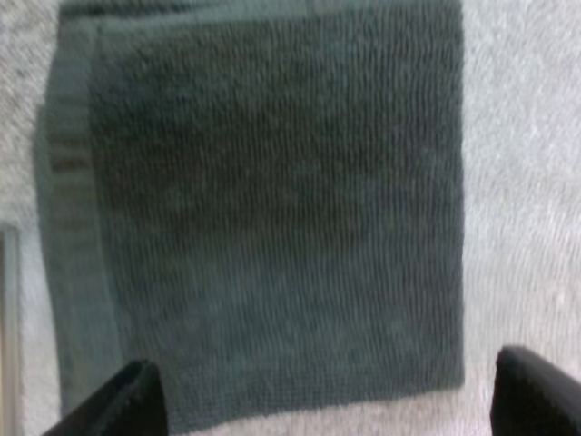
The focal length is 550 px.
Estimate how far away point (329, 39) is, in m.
0.19
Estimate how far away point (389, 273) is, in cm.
20.7
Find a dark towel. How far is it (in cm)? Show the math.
Pixel: (252, 227)
Edges: (48, 217), (462, 216)
Span in pixels = sqrt((462 - 48)**2 + (217 - 216)**2) = 414 px
Real span ~ 15.5 cm
Distance = focal length * real span / span in pixels = 550 * 15.5 / 414 = 20.6 cm
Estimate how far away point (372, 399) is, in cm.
23.2
